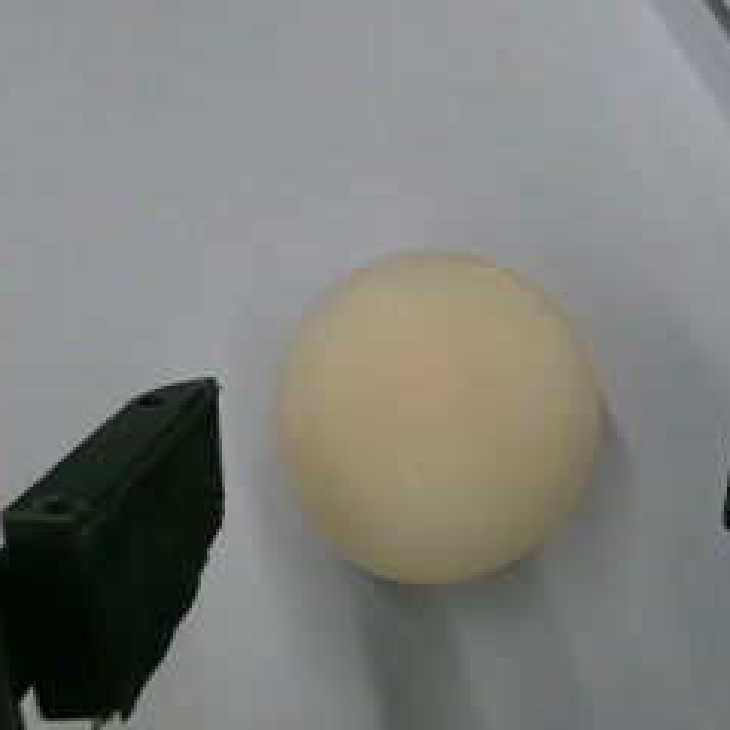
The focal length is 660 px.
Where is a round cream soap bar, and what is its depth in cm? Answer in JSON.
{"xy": [436, 415], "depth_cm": 12.1}
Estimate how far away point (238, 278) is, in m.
0.171
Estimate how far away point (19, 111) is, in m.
0.188
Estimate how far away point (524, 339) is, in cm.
12.7
